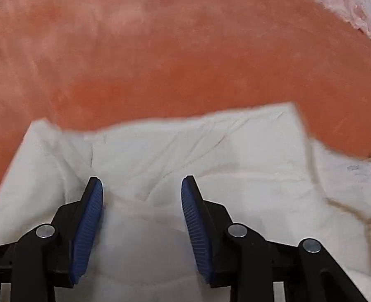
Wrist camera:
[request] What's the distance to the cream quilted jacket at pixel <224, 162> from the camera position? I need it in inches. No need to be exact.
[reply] 6 in.
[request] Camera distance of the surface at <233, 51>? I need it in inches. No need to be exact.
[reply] 11 in.
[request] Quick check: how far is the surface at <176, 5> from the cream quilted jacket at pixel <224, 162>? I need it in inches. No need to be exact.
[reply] 10 in.
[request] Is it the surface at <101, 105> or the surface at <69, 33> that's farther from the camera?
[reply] The surface at <69, 33>.
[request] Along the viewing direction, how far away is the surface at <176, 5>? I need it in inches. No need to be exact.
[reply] 12 in.
